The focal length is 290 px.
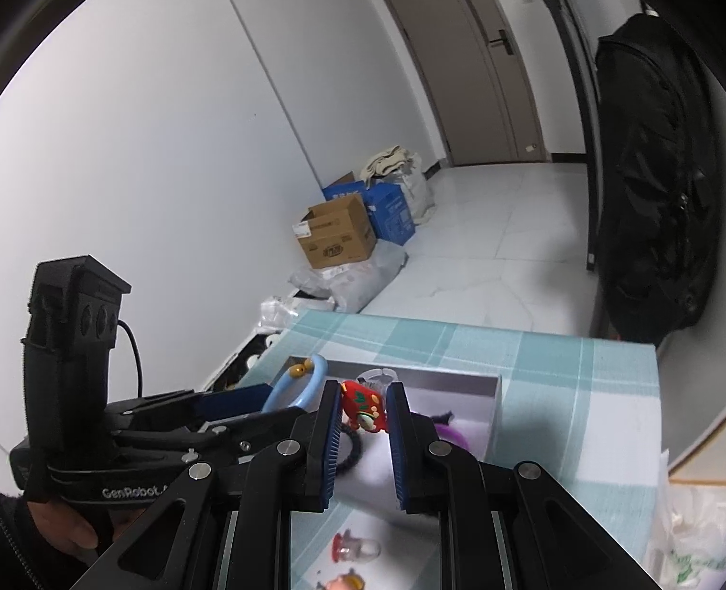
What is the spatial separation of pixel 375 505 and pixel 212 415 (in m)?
0.130

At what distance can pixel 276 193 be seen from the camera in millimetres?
1139

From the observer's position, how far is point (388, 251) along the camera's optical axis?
120.4 centimetres

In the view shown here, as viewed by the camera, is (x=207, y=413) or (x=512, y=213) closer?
(x=207, y=413)

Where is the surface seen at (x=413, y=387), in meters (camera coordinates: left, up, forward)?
(-0.037, -0.068, 0.208)

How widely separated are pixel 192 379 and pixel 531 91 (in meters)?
2.590

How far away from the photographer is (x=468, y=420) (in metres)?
0.198

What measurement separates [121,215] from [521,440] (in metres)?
1.081

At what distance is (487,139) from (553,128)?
0.557 metres

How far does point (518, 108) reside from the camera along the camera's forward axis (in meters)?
1.622

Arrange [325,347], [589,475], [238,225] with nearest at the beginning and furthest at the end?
[589,475] < [325,347] < [238,225]

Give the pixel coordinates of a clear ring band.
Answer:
[380,372]

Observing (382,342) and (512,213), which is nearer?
(382,342)

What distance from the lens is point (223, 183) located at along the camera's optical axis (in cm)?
95.3

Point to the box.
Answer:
[494,403]

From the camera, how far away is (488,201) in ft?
4.919

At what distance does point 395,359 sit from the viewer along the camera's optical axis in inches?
11.49

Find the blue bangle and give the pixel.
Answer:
(305,379)

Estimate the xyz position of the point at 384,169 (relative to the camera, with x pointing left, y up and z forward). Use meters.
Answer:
(-0.103, 0.594, 1.309)

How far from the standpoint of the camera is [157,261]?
31.53 inches
